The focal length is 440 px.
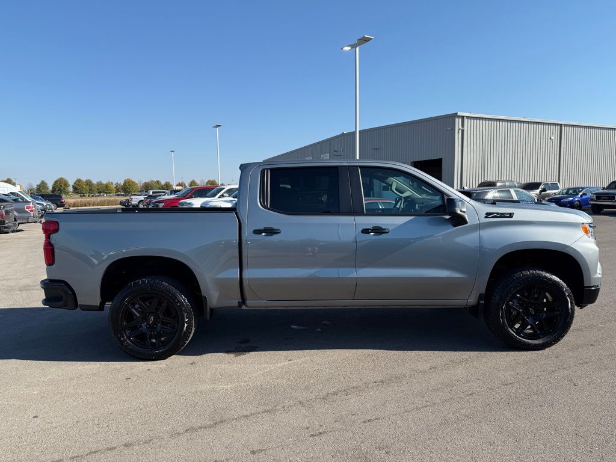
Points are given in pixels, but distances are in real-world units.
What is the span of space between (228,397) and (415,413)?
146 cm

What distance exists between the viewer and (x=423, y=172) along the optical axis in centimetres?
462

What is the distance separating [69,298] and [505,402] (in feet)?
13.0

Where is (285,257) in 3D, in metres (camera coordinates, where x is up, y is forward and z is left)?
(-0.25, 4.22, 0.21)

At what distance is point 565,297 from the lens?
4.29 m

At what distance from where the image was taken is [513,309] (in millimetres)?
4363

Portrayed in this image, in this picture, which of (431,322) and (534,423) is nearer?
(534,423)

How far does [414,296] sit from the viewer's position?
4.37 metres

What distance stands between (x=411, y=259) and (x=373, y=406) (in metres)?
1.48

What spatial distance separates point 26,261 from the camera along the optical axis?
35.3 ft

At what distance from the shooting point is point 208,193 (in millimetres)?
23453

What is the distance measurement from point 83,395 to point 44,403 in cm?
28

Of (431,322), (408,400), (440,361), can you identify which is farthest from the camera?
(431,322)

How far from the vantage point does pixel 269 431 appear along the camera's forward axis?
304 cm

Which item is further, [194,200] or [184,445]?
[194,200]

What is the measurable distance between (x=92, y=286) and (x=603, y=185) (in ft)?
142

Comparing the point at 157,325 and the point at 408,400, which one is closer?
the point at 408,400

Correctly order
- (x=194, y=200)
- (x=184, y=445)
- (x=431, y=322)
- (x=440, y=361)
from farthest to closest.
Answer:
(x=194, y=200) → (x=431, y=322) → (x=440, y=361) → (x=184, y=445)

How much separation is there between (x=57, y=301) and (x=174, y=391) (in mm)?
1593

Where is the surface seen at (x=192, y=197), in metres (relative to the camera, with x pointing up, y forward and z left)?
(1.70, 22.64, 5.88)

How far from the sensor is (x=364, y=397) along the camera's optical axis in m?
3.49

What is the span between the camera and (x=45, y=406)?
3463 millimetres

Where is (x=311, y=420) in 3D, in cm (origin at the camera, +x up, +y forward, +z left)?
(-135, 317, -3)
